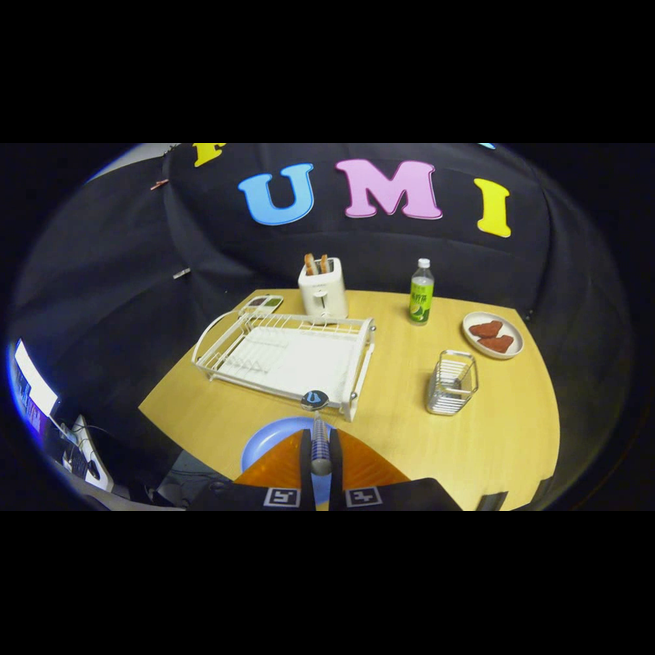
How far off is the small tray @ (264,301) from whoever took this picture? Maybe 0.801 m.
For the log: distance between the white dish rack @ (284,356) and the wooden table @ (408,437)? Approximately 0.366 m.
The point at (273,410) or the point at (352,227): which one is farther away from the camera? The point at (352,227) is further.
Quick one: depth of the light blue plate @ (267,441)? It's roughly 0.316 m from the lens.
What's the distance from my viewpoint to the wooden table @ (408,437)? That's 0.313 m.
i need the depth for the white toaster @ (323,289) Somewhere near 0.557 m.
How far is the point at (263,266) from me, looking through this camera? Around 0.897 m.
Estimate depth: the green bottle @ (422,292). It's roughly 0.516 m from the lens.
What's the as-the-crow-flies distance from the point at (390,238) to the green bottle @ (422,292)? It comes to 0.329 m.
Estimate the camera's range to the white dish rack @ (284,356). The depth is 0.534 m.
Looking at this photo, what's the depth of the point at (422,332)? 0.557 m from the camera.
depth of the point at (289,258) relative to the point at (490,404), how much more Something like 0.521 m.
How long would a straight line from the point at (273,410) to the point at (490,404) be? Approximately 0.474 m.
